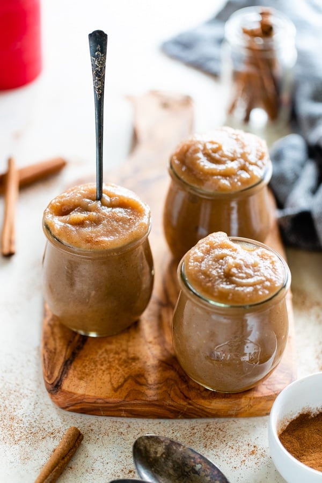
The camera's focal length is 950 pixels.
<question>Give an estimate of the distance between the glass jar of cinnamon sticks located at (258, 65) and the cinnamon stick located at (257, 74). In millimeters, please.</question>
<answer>8</answer>
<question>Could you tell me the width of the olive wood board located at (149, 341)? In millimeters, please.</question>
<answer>153</answer>
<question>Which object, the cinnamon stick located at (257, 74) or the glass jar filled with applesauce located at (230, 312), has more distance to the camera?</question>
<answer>cinnamon stick</answer>
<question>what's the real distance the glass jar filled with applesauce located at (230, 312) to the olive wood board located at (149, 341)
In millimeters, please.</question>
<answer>97</answer>
